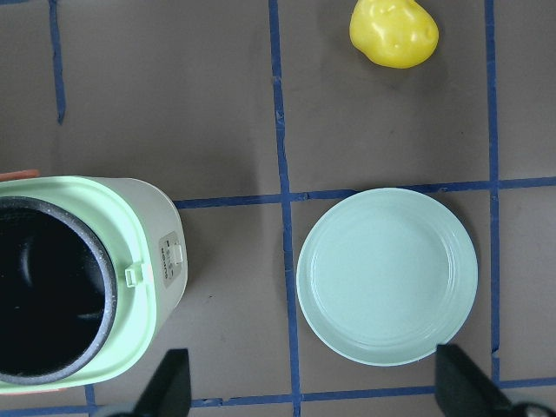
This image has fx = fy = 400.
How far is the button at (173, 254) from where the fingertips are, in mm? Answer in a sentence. The Euclidean distance from the gripper fingertips to the button at (173, 254) is 248 mm.
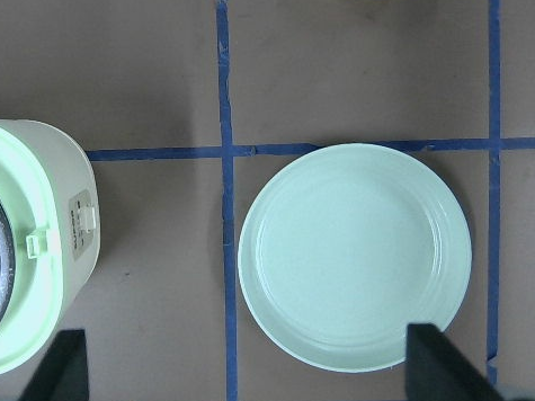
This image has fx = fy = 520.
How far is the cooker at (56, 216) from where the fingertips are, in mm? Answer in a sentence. The Euclidean distance from the gripper fingertips to the cooker at (56, 216) is 187 mm.
